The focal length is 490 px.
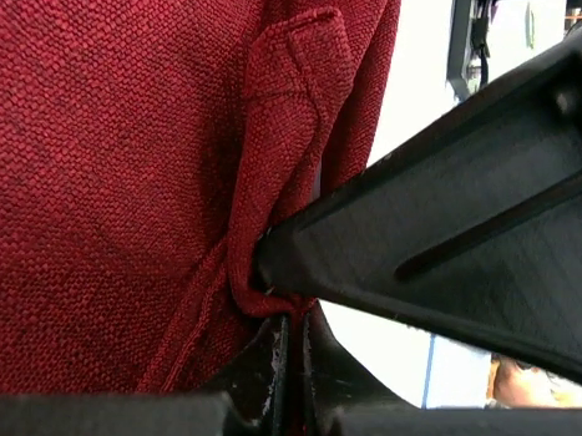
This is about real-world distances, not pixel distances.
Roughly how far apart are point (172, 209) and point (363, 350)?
156 millimetres

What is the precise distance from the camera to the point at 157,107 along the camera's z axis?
3.89 inches

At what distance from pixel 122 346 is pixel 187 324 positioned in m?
0.018

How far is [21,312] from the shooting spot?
7.8 centimetres

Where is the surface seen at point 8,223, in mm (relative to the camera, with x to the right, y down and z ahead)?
(-43, 1, 75)

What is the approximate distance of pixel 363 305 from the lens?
0.108m

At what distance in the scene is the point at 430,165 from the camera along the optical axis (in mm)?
103

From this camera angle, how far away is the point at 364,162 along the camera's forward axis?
0.437 feet

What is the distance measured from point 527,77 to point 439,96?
0.240 meters

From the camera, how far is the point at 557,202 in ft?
0.300

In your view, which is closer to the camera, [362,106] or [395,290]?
[395,290]

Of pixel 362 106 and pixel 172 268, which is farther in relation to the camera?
pixel 362 106

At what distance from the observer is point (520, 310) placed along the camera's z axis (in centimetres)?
9.9

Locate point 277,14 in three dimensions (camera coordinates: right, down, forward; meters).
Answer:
(-0.003, -0.052, 0.128)

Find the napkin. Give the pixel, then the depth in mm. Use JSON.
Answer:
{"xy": [81, 136], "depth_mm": 85}

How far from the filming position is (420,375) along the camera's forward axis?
0.350m

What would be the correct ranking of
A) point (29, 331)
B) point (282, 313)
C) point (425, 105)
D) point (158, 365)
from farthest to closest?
point (425, 105), point (282, 313), point (158, 365), point (29, 331)

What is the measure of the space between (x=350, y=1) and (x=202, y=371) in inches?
3.80
